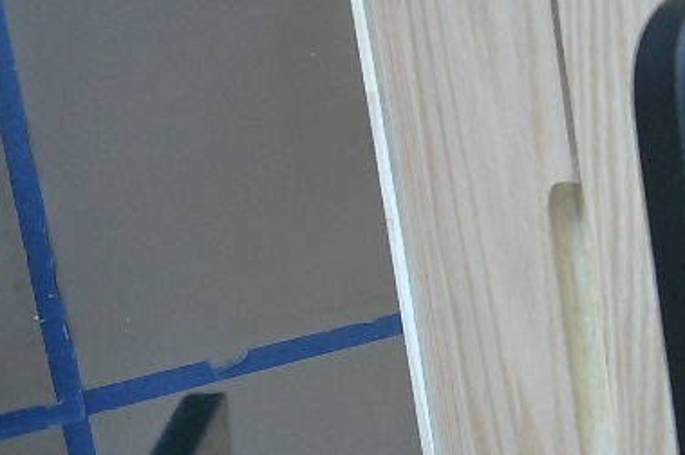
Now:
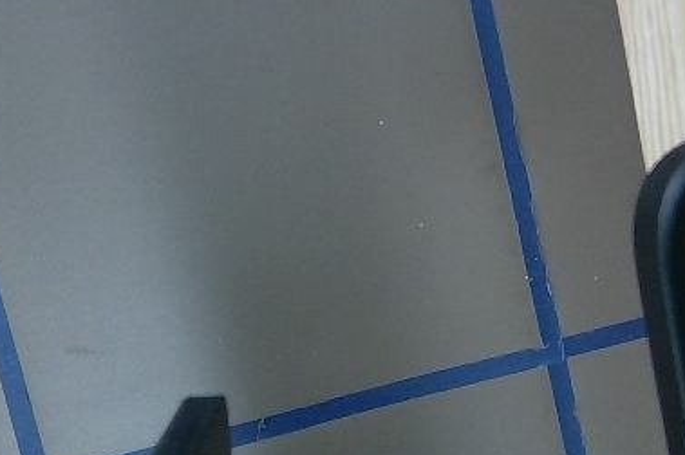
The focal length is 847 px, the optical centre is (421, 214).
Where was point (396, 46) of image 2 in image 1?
out of view
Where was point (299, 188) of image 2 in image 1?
out of view
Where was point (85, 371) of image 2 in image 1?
out of view
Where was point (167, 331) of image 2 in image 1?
out of view
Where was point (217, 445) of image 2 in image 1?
on the gripper
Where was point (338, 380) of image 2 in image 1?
out of view
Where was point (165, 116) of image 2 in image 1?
out of view
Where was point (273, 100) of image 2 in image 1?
out of view
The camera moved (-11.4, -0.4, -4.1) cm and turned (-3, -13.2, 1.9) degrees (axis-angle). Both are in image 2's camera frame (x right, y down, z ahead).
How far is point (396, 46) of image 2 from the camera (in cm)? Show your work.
Same point in image 1: out of view, so can't triangulate
Depth by eye ≈ 36.6 cm
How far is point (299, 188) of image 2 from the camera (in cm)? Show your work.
Same point in image 1: out of view, so can't triangulate
Depth by eye ≈ 36.7 cm
